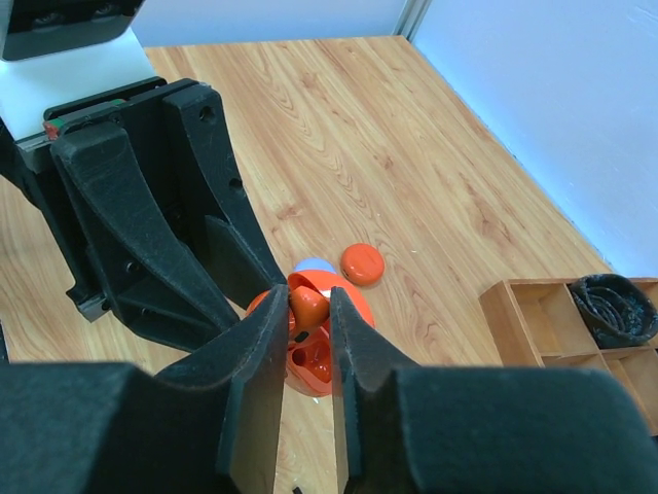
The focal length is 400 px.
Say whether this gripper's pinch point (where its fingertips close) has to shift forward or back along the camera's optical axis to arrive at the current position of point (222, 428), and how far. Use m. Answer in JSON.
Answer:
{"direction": "back", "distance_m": 0.083}

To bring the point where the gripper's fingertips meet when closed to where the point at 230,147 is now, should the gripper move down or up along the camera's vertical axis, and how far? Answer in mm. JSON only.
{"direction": "up", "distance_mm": 61}

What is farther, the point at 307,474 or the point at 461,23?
the point at 461,23

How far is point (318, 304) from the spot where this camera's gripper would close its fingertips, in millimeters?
8

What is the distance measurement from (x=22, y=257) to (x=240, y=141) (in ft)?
0.877

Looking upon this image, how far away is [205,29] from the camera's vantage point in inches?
24.10

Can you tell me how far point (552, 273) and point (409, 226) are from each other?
0.215 m

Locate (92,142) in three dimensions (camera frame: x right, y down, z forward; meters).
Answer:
(-0.076, -0.033, 0.128)

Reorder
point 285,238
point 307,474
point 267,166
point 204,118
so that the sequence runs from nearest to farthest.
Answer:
point 204,118 < point 307,474 < point 285,238 < point 267,166

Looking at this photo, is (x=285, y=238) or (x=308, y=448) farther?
(x=285, y=238)

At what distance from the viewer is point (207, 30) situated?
613 millimetres

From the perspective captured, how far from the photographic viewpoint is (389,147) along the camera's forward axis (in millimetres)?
590

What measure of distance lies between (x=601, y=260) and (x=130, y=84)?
2.169 ft

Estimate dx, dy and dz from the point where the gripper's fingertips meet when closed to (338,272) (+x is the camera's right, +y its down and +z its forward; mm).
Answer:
(21, 11, 297)

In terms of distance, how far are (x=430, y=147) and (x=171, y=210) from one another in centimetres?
51.1

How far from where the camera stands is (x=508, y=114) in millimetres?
689

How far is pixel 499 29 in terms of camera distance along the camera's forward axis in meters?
0.660

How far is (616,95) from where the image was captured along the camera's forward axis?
549mm

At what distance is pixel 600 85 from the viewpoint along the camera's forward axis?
56.1 centimetres

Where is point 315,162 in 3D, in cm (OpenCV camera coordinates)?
(-1.4, -10.9, 53.0)

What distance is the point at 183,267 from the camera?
0.507 feet

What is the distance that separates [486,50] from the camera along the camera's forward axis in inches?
27.16

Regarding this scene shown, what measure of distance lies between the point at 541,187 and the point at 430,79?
0.907ft

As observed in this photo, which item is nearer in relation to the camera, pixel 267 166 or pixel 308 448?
pixel 308 448

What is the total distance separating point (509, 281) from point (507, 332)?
5.7cm

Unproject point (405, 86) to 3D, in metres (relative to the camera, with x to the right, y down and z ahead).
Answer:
(0.138, -0.274, 0.693)

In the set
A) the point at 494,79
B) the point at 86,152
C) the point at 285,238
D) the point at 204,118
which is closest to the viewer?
the point at 86,152
